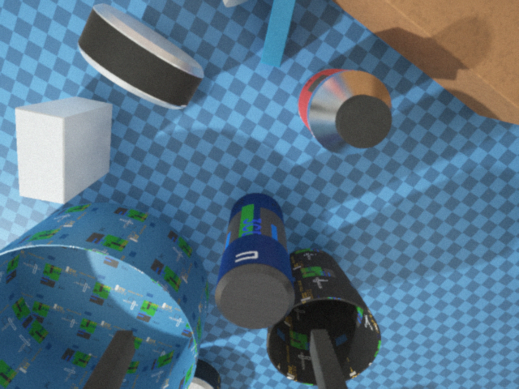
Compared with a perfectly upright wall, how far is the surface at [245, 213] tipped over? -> ~0 degrees
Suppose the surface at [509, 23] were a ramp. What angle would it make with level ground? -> ~0 degrees
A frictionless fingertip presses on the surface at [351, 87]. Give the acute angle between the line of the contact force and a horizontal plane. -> ~33 degrees
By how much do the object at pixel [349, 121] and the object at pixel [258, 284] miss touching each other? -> ~76 millimetres
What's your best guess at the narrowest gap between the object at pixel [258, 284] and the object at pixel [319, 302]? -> ~18 millimetres
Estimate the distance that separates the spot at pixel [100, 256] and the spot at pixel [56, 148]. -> ~158 millimetres
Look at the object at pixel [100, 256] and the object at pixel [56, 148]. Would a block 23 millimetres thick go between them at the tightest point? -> yes
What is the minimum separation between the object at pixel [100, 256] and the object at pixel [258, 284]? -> ~50 millimetres
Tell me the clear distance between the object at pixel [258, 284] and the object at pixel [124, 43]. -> ~99 millimetres
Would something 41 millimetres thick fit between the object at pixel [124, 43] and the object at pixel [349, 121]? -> yes
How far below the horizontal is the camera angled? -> ~69 degrees
